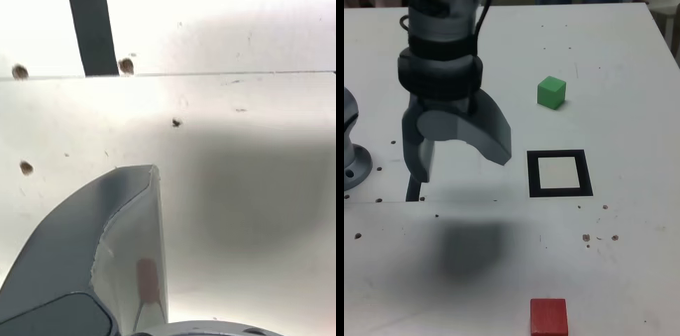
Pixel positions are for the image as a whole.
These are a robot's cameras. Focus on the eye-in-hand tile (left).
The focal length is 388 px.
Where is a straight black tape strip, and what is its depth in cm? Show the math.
Location: (91, 21)
Edge pixels: (74, 23), (109, 18)
Span in the image = sqrt((109 - 74)^2 + (23 - 18)^2) = 35 px
True span: about 1.9 cm
Depth = focal length * true span / span in the image = 388 * 1.9 / 35 = 21.1 cm
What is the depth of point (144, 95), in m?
0.222
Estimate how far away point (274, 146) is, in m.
0.227
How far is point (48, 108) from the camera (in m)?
0.237
